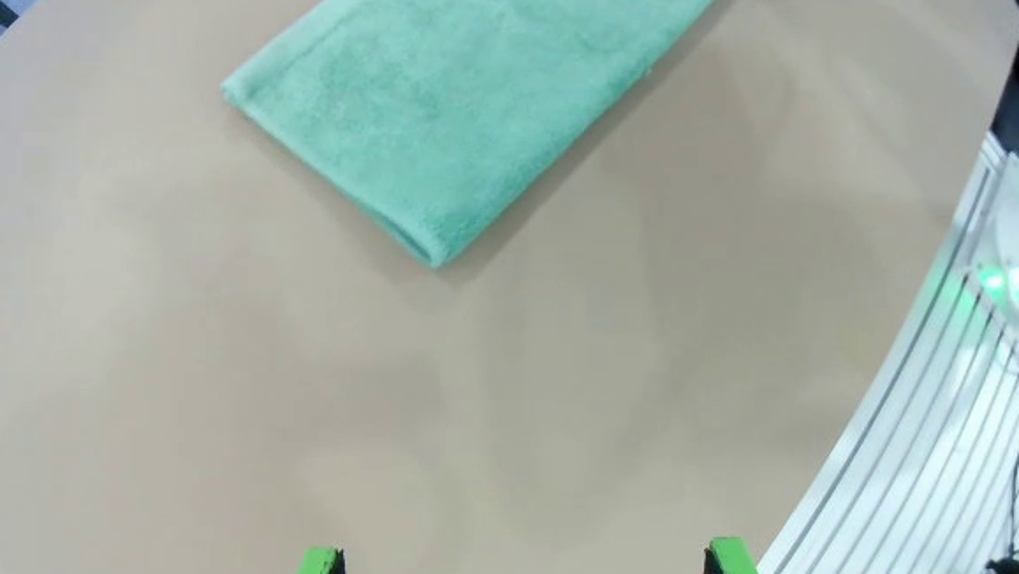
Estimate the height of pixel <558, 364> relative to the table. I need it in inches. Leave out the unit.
0.0

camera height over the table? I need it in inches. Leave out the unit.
12.6

